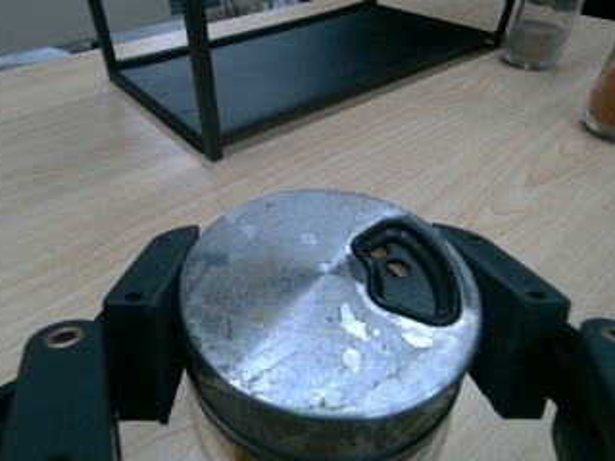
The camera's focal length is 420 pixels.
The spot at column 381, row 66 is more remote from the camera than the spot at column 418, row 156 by one hundred nineteen millimetres.
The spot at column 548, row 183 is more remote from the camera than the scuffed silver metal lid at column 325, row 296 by two hundred thirty-two millimetres.
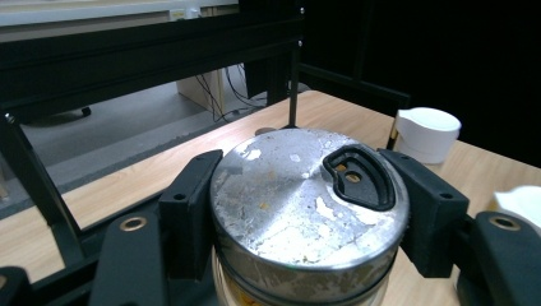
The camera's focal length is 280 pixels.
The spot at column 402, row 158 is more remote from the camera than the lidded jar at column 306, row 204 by twenty-two millimetres.
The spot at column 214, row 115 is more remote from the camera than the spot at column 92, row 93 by one thousand seven hundred fifty-three millimetres.
